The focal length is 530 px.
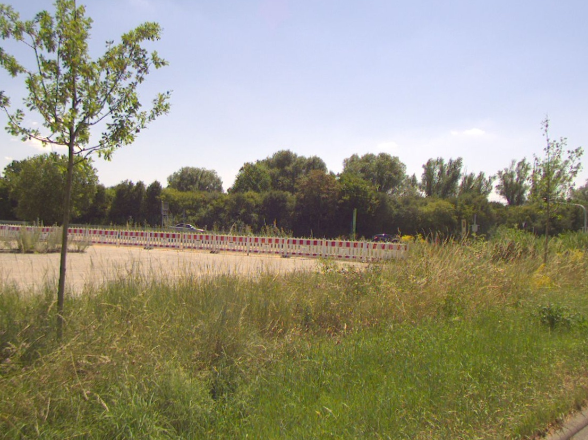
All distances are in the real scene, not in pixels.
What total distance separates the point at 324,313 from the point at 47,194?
4511 centimetres

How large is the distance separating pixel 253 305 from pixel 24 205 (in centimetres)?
4743

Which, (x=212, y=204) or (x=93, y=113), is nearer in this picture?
(x=93, y=113)

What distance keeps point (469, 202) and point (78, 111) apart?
83.3 meters

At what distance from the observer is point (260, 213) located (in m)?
79.7

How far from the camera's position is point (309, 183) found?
7865cm

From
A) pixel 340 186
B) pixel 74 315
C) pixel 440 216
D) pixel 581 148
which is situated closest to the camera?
pixel 74 315

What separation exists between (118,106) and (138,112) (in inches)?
12.5

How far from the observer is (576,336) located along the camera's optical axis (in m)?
7.50

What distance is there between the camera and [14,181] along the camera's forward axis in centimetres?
4699

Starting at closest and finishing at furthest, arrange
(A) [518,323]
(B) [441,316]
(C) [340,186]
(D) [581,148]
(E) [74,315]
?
(E) [74,315], (B) [441,316], (A) [518,323], (D) [581,148], (C) [340,186]

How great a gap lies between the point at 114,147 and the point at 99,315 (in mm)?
2142

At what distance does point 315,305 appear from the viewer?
6.81m

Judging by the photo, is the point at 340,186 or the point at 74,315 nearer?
the point at 74,315

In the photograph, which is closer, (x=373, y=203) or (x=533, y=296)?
(x=533, y=296)

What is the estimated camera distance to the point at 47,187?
149ft

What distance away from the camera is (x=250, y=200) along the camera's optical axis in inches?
3103

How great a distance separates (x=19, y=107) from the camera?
16.7 feet

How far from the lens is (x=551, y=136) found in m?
16.8

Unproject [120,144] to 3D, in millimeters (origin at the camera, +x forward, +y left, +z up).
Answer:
(5459, 1852, 779)

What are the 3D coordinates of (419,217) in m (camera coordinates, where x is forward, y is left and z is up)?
(79.76, -17.80, 0.29)

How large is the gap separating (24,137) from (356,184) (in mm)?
74027

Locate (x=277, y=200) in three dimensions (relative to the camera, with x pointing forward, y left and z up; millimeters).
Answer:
(78332, 2696, 2817)
